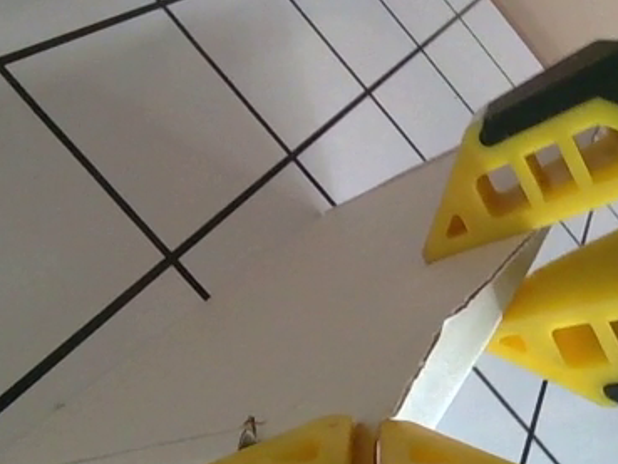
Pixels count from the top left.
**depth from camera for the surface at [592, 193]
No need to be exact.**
13 centimeters.

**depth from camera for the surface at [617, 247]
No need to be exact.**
16 centimeters.

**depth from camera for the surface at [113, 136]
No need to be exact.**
28 centimeters.

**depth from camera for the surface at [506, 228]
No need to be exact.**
14 centimeters.

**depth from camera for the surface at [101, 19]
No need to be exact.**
30 centimeters.

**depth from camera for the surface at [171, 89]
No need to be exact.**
31 centimeters.

